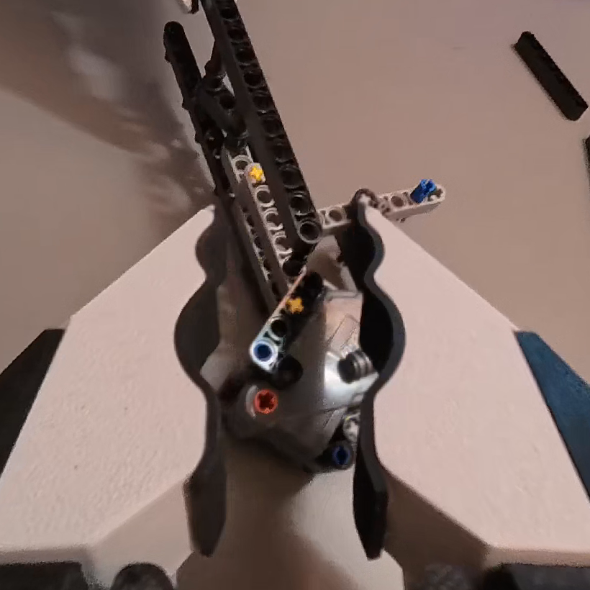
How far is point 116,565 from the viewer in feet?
0.215

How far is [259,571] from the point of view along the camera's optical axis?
0.164m

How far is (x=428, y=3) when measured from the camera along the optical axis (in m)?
0.301

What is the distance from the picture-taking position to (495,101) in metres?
0.272

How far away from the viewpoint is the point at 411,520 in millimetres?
71

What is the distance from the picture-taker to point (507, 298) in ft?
0.725

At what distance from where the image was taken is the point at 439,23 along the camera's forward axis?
29.4 centimetres

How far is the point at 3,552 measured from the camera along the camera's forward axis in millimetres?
63

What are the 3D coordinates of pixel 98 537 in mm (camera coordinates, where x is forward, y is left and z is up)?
(65, 22, -26)

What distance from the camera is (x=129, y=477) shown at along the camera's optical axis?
71 millimetres
